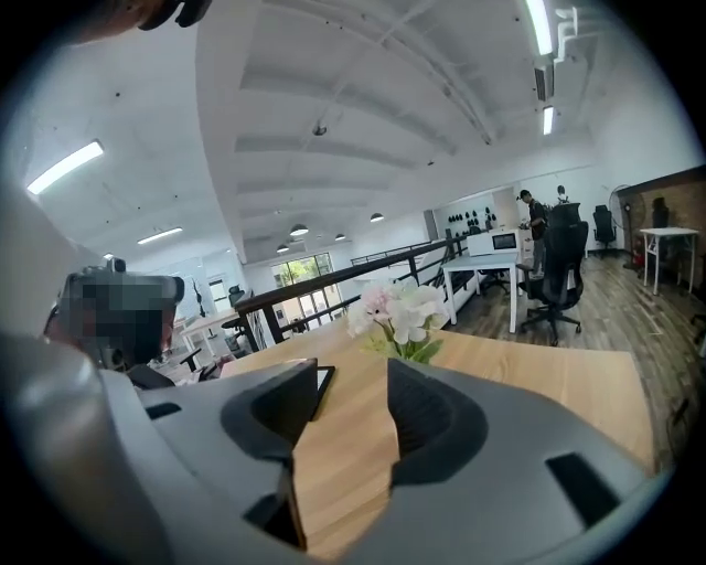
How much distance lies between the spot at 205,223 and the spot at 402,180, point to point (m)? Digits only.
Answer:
6.70
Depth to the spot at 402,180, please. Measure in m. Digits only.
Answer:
5.64
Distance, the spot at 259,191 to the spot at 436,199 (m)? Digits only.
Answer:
5.51
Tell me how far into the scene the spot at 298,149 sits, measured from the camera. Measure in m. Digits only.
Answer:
2.84
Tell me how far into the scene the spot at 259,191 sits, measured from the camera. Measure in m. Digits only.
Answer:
3.72
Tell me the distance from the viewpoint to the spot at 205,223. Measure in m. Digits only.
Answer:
3.64
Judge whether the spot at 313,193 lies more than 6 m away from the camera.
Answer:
no
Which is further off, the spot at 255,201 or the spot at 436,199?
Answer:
spot at 436,199
